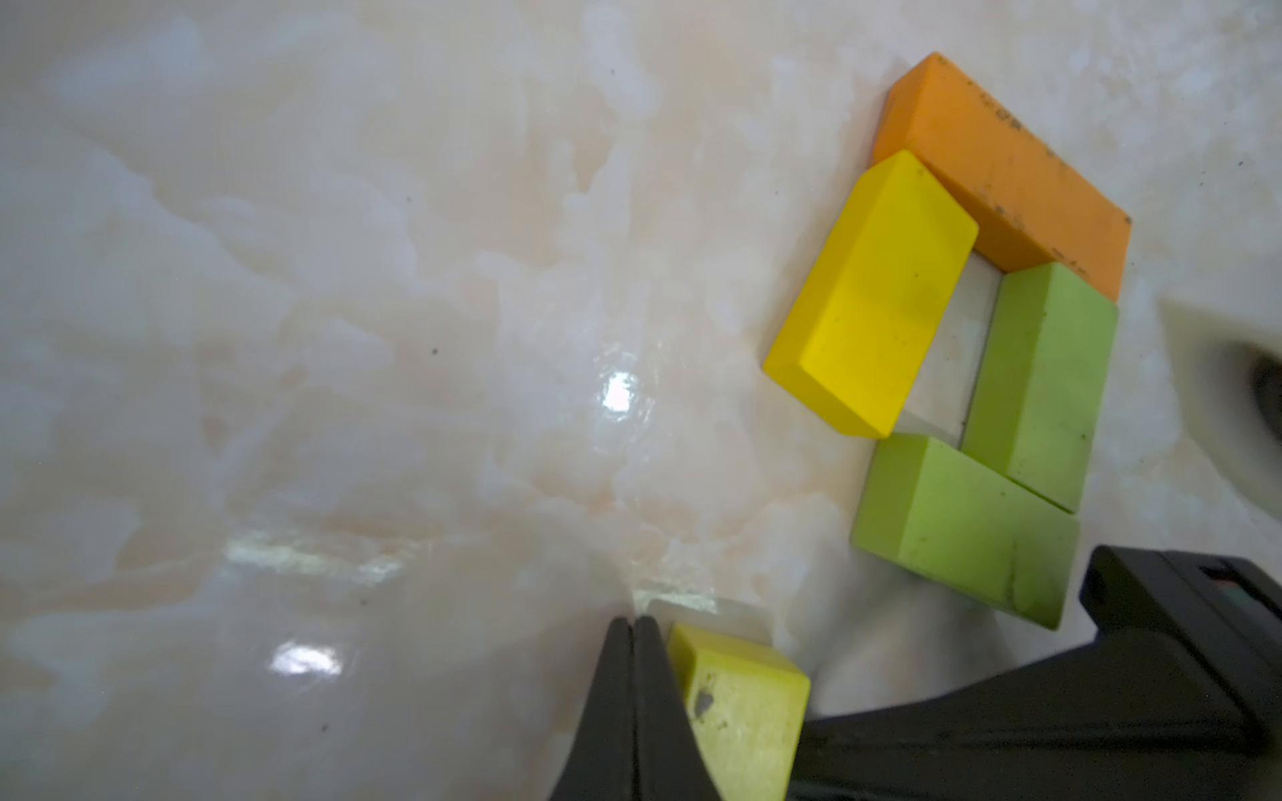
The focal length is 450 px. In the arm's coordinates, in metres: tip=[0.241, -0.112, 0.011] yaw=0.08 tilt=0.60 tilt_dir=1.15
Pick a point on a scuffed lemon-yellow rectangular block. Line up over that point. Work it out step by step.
Scuffed lemon-yellow rectangular block: pixel (739, 707)
Going straight down, the gripper lands at: (631, 637)
Offset right in the image ≈ 0.016 m
Offset up in the image ≈ -0.006 m
Image right, in the arm's axes = (cos(yaw), sin(yaw)) = (cos(0.08), sin(0.08)) = (0.997, 0.080)
Image up, in the arm's axes = (-sin(yaw), cos(yaw)) = (-0.080, 0.997)
Move = offset right × image right + offset up × image up = 0.016 × (0.997, 0.080) + (-0.006) × (-0.080, 0.997) = (0.016, -0.005) m
New position = tip + move = (0.241, -0.112) + (0.016, -0.005) = (0.257, -0.117) m
Distance to move = √(0.016² + (-0.005)²) = 0.017 m
Lined up already (within 0.02 m)? 0.017 < 0.02, so yes
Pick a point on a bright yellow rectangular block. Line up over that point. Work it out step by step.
Bright yellow rectangular block: pixel (868, 298)
Going straight down, the gripper lands at: (631, 637)
Offset right in the image ≈ 0.052 m
Offset up in the image ≈ 0.071 m
Image right, in the arm's axes = (cos(yaw), sin(yaw)) = (cos(0.08), sin(0.08)) = (0.997, 0.080)
Image up, in the arm's axes = (-sin(yaw), cos(yaw)) = (-0.080, 0.997)
Move = offset right × image right + offset up × image up = 0.052 × (0.997, 0.080) + 0.071 × (-0.080, 0.997) = (0.046, 0.075) m
New position = tip + move = (0.241, -0.112) + (0.046, 0.075) = (0.287, -0.037) m
Distance to move = √(0.046² + 0.075²) = 0.088 m
Lined up already (within 0.02 m)? 0.088 ≥ 0.02, so no
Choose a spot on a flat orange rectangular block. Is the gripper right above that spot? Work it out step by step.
Flat orange rectangular block: pixel (1005, 173)
Going straight down, the gripper lands at: (631, 637)
Offset right in the image ≈ 0.099 m
Offset up in the image ≈ 0.106 m
Image right, in the arm's axes = (cos(yaw), sin(yaw)) = (cos(0.08), sin(0.08)) = (0.997, 0.080)
Image up, in the arm's axes = (-sin(yaw), cos(yaw)) = (-0.080, 0.997)
Move = offset right × image right + offset up × image up = 0.099 × (0.997, 0.080) + 0.106 × (-0.080, 0.997) = (0.090, 0.114) m
New position = tip + move = (0.241, -0.112) + (0.090, 0.114) = (0.331, 0.002) m
Distance to move = √(0.090² + 0.114²) = 0.145 m
Lined up (within 0.02 m)? 0.145 ≥ 0.02, so no
